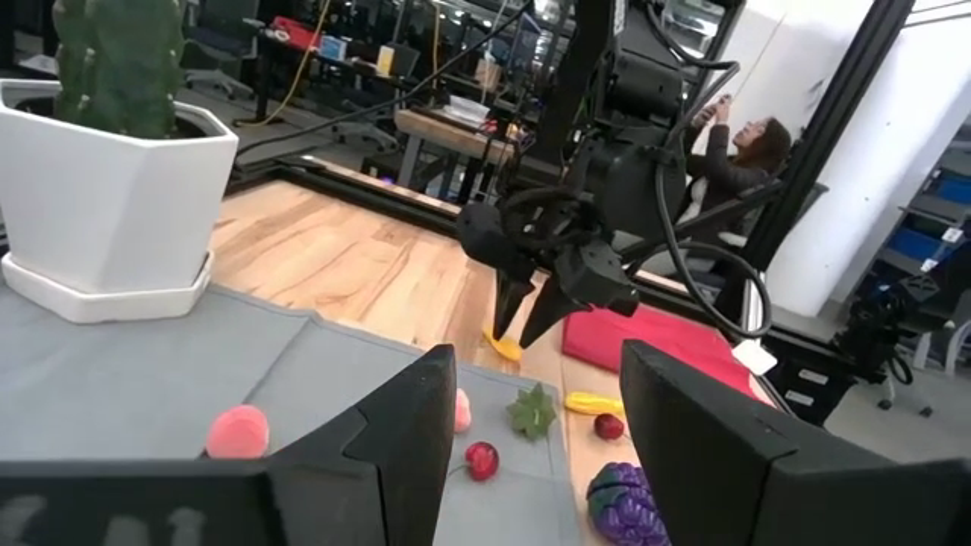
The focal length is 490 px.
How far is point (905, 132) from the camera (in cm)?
349.9
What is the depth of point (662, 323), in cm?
69.5
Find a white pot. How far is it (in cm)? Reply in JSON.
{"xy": [109, 196], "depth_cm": 30.4}
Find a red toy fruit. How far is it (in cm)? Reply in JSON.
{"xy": [480, 454], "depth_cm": 32.7}
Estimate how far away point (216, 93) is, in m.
4.578
